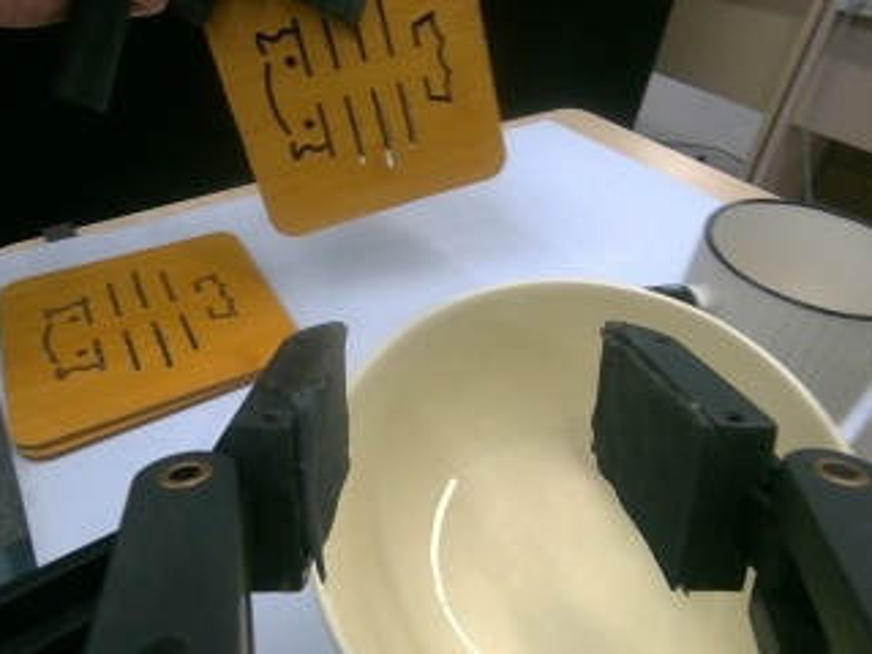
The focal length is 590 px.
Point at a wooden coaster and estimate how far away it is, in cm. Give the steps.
Position in the image: (366, 113)
Edges: (240, 125), (485, 51)
Size in the image = sqrt((485 - 240)**2 + (125 - 51)**2) = 256 px
Real size ~ 13.8 cm
Depth = focal length * real size / size in the image = 590 * 13.8 / 256 = 31.8 cm
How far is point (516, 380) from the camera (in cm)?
18.8
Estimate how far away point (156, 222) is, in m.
0.423
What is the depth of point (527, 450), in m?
0.196
